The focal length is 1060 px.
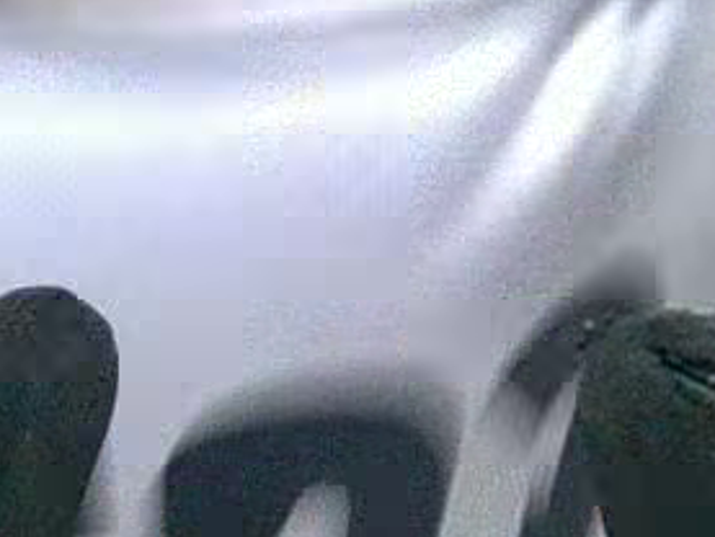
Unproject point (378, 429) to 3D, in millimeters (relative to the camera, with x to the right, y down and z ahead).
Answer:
(3, 30, 193)

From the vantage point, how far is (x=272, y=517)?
19.3 cm

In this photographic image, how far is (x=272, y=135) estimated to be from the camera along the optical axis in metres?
0.171

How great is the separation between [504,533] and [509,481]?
13 millimetres

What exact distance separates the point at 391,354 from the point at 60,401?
0.361 ft

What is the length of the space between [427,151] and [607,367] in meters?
0.086

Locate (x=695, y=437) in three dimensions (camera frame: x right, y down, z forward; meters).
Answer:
(0.025, 0.013, 0.080)

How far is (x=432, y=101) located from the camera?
0.584 feet

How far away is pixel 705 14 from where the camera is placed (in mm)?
198

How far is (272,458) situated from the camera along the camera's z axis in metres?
0.188

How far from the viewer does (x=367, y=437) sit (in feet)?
0.634

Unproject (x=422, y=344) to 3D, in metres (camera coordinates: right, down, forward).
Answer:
(0.011, 0.014, 0.189)

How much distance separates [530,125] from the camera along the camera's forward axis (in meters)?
0.185

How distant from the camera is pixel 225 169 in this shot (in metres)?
0.169

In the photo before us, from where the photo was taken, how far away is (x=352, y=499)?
19.8 centimetres
